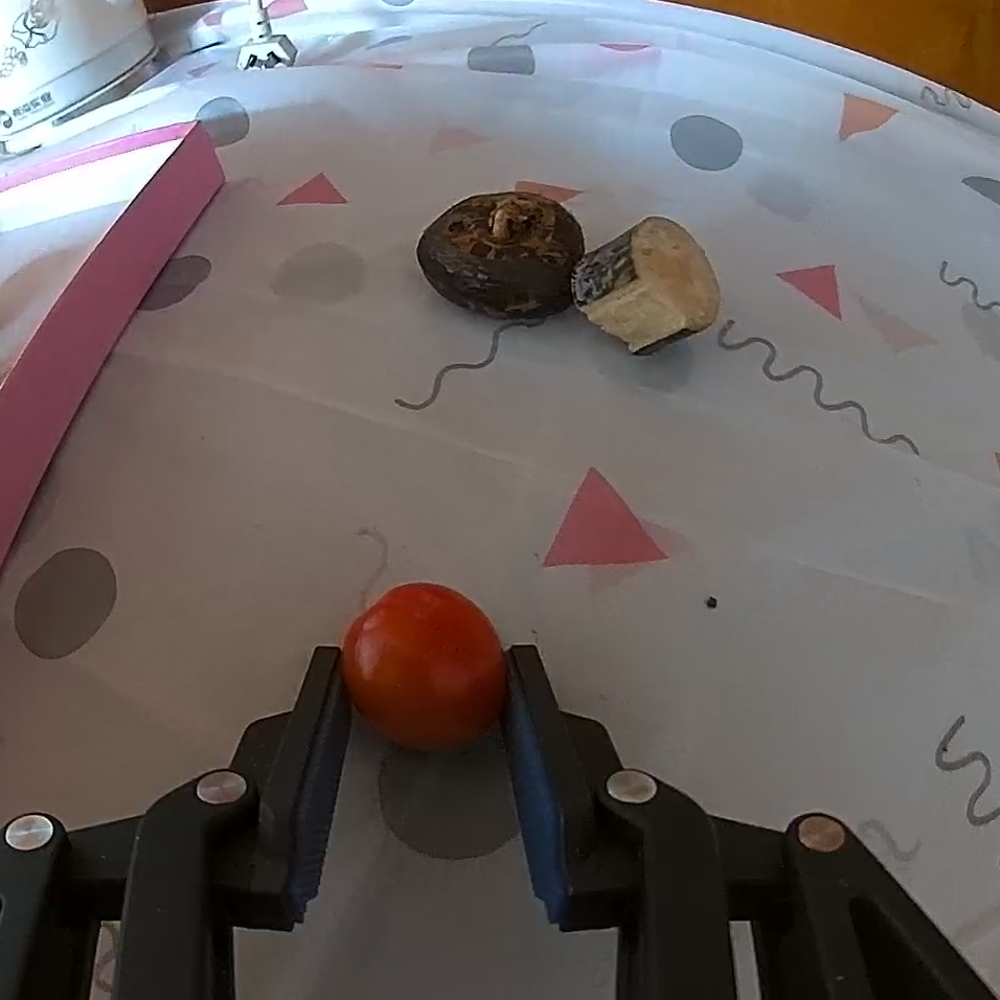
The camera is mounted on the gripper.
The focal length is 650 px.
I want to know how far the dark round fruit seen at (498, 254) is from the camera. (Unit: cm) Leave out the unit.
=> 16.9
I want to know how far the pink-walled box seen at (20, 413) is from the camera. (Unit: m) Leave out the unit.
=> 0.151
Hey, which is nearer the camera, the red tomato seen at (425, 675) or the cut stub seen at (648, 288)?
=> red tomato
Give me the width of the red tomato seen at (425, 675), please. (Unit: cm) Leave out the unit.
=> 2.8
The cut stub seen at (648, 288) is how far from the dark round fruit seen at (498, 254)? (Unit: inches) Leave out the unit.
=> 1.7
